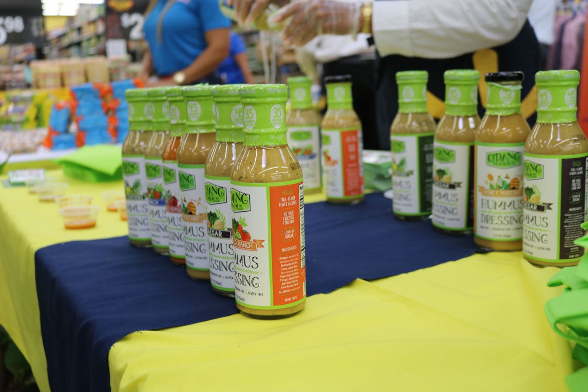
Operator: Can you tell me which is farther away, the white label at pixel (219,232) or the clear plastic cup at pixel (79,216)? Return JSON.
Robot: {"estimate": "clear plastic cup"}
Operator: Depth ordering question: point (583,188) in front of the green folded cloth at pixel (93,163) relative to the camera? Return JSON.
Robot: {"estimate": true}
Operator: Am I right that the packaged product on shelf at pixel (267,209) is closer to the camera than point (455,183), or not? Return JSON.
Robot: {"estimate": true}
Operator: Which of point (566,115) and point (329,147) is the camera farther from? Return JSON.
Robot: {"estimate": "point (329,147)"}
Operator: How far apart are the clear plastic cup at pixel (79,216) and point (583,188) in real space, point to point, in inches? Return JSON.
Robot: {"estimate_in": 27.2}
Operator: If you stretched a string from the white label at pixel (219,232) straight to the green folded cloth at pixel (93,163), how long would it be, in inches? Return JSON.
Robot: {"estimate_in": 31.1}
